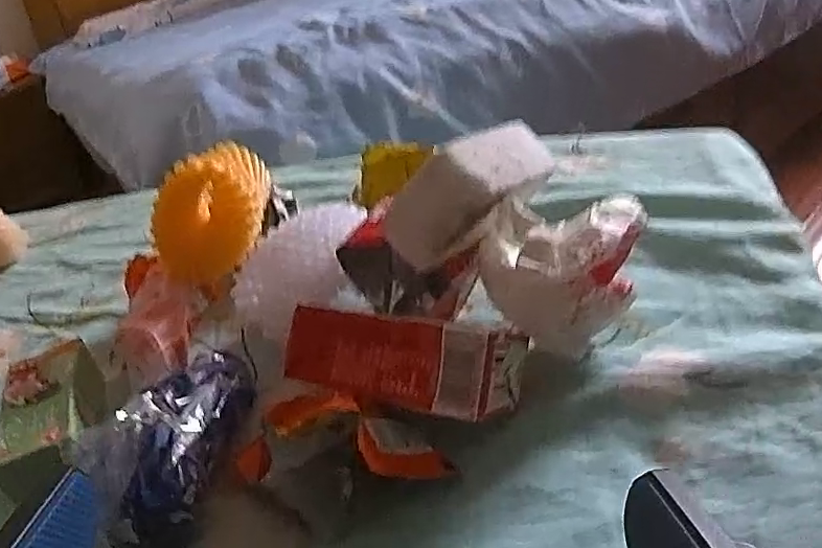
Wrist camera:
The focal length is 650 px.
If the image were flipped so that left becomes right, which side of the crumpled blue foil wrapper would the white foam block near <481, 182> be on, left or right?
Left
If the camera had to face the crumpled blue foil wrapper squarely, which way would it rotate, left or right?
Left
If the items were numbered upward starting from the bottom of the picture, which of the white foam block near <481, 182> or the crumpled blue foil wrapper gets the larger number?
The white foam block
